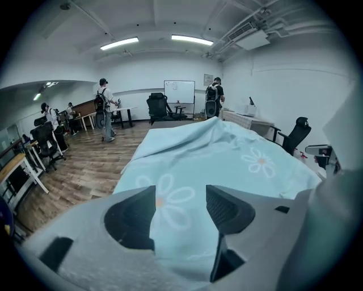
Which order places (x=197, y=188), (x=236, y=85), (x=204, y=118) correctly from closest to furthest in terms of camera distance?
(x=197, y=188), (x=236, y=85), (x=204, y=118)

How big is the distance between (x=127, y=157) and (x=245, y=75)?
13.317ft

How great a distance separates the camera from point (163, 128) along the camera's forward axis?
542 mm

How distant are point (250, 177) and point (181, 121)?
0.678m

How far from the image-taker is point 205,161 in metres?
0.281

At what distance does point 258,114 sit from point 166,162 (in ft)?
9.616

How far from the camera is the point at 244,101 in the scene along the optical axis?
2308 mm

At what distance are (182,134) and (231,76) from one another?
3977mm

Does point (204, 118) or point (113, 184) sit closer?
point (113, 184)

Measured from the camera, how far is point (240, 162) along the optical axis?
26.7cm

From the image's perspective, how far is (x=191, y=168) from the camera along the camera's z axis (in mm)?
252

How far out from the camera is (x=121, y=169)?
1.182 meters

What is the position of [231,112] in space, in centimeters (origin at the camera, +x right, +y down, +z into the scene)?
(130.2, -83.1, 197.1)

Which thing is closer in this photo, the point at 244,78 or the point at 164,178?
the point at 164,178

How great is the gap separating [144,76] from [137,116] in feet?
5.812

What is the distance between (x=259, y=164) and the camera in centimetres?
24.5

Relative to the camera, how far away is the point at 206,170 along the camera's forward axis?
246 mm

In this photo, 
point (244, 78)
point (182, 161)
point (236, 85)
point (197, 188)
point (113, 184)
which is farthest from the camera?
point (236, 85)

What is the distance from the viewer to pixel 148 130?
8.751 feet

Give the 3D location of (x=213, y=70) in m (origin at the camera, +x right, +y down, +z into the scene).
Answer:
(1.427, -3.276, 3.006)

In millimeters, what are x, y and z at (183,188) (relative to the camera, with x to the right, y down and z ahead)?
(5, 108, 193)

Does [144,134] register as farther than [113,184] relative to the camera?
Yes

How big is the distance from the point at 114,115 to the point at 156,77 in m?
2.443
